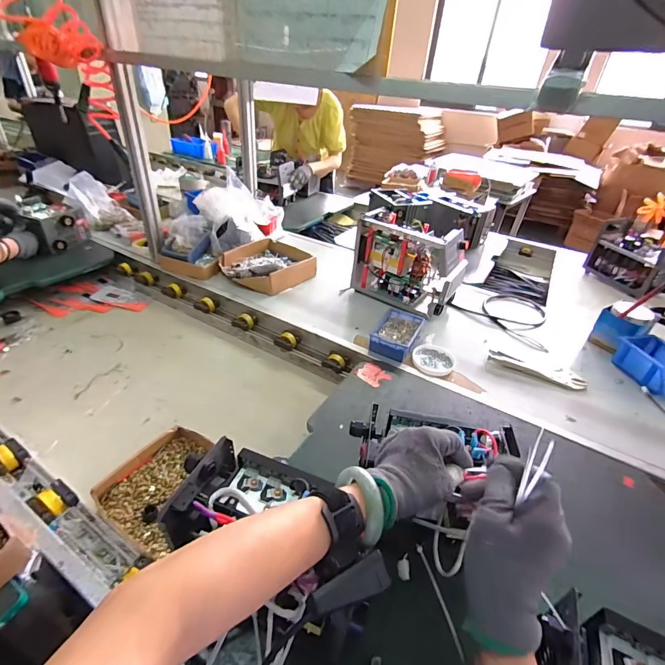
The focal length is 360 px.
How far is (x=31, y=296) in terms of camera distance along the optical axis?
1.101 meters

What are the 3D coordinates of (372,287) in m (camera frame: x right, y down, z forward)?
(0.122, -0.138, 1.105)

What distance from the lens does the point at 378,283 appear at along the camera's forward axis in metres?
1.095

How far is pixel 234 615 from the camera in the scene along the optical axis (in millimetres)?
254

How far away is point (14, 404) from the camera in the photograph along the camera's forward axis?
78.2 centimetres

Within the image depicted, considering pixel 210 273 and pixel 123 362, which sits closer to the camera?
pixel 123 362

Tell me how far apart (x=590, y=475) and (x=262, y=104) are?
1951 mm

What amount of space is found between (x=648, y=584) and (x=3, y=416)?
1.168 m

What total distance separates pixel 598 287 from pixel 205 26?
58.54 inches

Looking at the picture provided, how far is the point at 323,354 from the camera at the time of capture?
925mm

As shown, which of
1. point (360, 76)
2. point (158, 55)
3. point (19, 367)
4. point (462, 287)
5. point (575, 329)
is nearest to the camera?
point (360, 76)

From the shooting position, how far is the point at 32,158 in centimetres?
174.9

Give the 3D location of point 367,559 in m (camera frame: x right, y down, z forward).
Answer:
(0.031, 0.197, 0.316)

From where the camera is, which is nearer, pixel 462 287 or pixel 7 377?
pixel 7 377

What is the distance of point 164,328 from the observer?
103.6cm

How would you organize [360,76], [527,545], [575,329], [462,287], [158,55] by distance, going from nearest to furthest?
1. [527,545]
2. [360,76]
3. [158,55]
4. [575,329]
5. [462,287]

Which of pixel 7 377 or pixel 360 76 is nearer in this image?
pixel 360 76

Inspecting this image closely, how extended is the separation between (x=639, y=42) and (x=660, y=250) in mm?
1002

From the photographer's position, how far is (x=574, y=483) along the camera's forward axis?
64.7 centimetres

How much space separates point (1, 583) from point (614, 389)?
114.0 cm

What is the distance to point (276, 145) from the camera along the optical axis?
79.97 inches

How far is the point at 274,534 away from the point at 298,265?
0.923m

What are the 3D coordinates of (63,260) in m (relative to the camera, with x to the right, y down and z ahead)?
(-0.877, -0.235, 1.174)
